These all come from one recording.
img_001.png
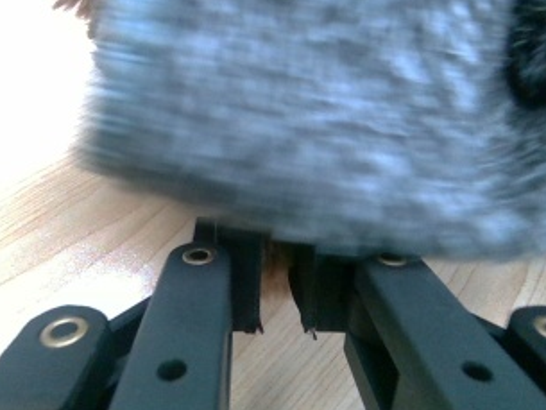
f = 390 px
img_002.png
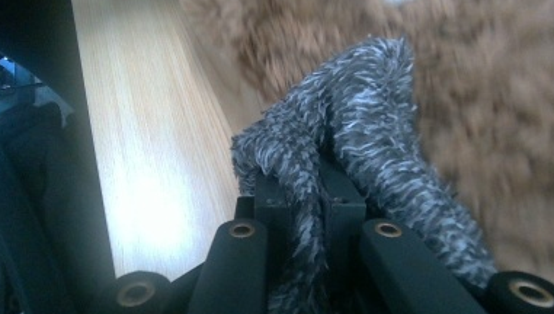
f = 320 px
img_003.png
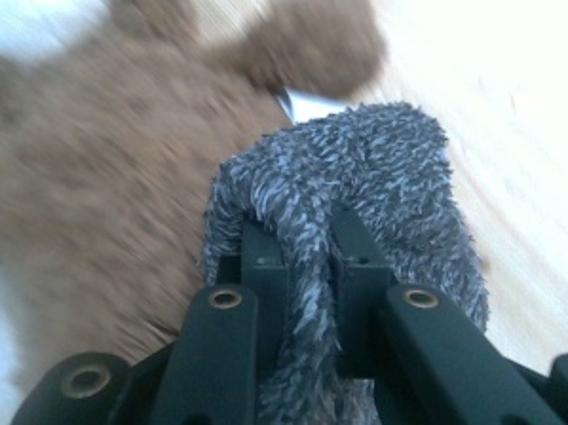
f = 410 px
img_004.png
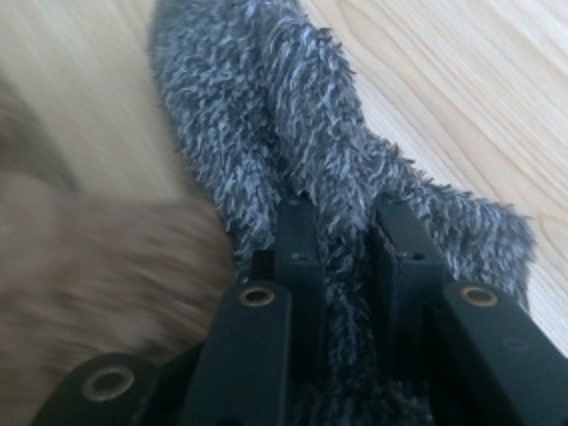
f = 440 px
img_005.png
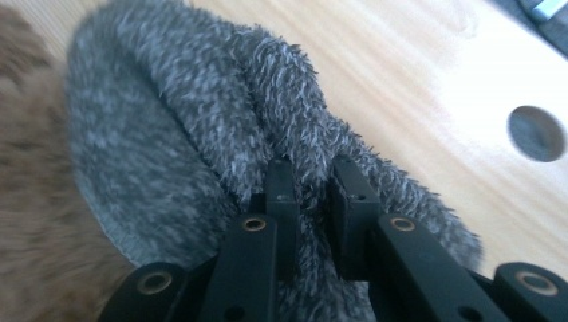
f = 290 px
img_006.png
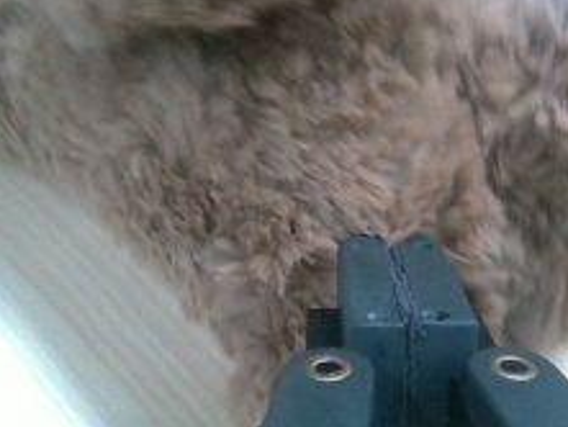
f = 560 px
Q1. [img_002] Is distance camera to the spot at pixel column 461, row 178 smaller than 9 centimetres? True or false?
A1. False

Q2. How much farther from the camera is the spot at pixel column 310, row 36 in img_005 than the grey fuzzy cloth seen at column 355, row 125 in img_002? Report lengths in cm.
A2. 14.5 centimetres

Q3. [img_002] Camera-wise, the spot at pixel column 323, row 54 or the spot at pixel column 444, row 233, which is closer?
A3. The spot at pixel column 444, row 233

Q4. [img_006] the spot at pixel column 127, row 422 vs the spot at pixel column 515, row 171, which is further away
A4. The spot at pixel column 127, row 422

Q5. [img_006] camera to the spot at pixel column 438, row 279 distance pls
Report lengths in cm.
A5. Approx. 8.9 centimetres

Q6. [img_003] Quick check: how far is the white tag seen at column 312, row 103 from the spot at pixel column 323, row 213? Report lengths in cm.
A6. Approx. 17.7 centimetres

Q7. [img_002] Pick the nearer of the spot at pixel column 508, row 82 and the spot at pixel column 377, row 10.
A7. The spot at pixel column 508, row 82

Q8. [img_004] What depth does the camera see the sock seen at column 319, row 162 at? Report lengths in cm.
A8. Approx. 10.8 centimetres

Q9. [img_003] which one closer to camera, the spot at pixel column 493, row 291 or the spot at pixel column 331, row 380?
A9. The spot at pixel column 331, row 380

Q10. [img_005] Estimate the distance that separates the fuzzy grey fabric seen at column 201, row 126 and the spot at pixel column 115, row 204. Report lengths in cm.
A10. Approx. 5.1 centimetres

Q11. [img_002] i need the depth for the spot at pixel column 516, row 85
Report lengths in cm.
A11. Approx. 17.3 centimetres

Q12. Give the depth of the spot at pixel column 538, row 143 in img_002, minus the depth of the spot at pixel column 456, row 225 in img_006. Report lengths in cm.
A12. 3.6 centimetres

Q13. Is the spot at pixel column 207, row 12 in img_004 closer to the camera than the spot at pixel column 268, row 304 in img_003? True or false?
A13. False

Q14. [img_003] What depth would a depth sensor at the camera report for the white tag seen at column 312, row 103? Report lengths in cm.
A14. Approx. 25.7 centimetres

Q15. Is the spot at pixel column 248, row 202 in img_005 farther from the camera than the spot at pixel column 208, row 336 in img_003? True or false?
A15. True

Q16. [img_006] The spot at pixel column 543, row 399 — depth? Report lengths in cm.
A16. Approx. 6.2 centimetres

